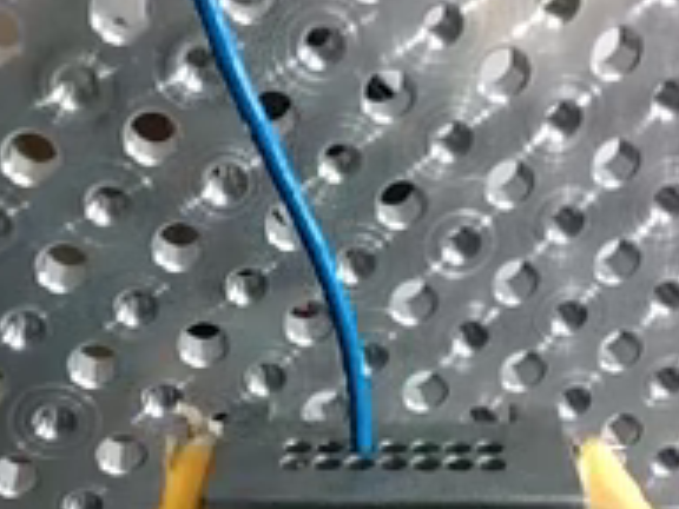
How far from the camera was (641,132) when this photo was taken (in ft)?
0.629

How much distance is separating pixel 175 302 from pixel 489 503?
0.095 meters

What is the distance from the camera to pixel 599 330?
20.8cm

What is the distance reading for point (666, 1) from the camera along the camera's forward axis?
18.3 cm

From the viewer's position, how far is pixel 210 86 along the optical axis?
178mm

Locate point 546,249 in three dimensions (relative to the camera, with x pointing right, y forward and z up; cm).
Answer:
(3.9, 19.9, 0.1)

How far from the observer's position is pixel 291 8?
17.4cm

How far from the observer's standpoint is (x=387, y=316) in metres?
0.200

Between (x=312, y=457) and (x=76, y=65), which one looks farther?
(x=76, y=65)

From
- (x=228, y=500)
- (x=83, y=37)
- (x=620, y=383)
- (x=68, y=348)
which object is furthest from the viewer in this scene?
(x=620, y=383)

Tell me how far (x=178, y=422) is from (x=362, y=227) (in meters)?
0.052

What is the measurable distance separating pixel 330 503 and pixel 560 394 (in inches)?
4.32

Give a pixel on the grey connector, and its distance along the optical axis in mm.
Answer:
[394,493], 114 mm

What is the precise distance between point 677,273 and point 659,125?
0.102 feet

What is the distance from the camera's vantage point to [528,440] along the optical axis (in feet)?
0.404

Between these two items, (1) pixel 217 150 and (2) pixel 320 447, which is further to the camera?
(1) pixel 217 150

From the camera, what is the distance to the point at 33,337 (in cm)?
19.3

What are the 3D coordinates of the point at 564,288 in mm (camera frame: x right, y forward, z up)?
(43, 202, -6)
